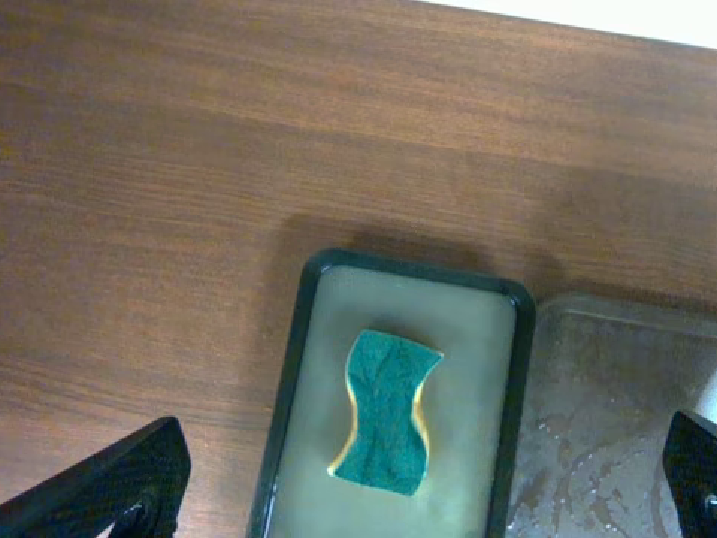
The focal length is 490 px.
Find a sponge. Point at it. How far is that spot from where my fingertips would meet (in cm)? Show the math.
Where the fingertips would meet: pixel (424, 442), depth ≈ 9.5 cm
Sponge: pixel (380, 462), depth ≈ 36.9 cm
Forward = object depth - fingertip depth = 36.9 - 9.5 = 27.4 cm
Right of the fingertips ≈ -3.7 cm
Down from the fingertips ≈ 11.3 cm
Straight-line distance = sqrt(forward^2 + right^2 + down^2) = sqrt(27.4^2 + (-3.7)^2 + 11.3^2) = 29.9 cm
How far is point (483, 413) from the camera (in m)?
0.407
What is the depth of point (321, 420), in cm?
39.7
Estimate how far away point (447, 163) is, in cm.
45.6
